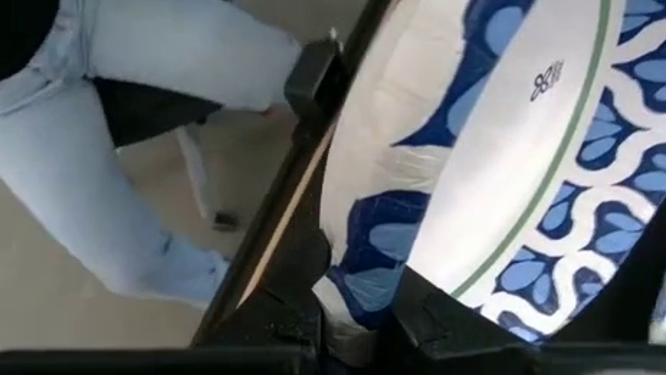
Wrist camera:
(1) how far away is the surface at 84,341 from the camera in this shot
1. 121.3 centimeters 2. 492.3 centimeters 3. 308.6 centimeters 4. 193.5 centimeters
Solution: 1.
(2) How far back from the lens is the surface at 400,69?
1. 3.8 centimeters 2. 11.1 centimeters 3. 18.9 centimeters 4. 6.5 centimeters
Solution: 4.
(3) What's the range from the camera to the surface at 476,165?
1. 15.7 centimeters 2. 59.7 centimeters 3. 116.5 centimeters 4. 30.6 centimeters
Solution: 1.
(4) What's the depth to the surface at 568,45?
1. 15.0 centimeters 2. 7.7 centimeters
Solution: 1.
